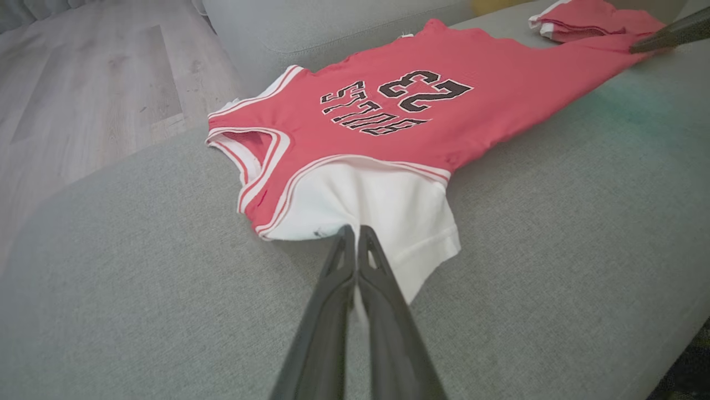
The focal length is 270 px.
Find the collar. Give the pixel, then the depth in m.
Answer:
[252,147], 0.304 m

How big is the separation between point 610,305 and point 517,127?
16.0 centimetres

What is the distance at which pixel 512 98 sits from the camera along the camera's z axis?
26.3 cm

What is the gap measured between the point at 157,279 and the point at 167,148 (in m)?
0.202

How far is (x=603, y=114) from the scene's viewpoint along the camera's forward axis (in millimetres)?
295

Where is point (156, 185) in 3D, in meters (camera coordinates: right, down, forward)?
(-0.220, -0.029, 0.296)

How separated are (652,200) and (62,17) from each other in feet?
12.234

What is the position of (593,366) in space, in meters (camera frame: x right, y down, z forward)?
(0.164, 0.106, 0.177)

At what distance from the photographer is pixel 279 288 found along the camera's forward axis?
21.1cm

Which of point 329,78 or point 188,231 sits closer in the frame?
point 188,231

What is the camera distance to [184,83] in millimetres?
1193

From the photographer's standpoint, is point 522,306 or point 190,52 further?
point 190,52

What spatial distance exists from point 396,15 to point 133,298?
0.702m

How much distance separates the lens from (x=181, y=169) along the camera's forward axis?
30.7cm

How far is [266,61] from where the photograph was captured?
1.922ft

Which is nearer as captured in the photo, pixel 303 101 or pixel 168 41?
pixel 303 101

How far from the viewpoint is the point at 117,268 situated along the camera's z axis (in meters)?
0.239

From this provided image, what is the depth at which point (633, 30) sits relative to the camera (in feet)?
1.055
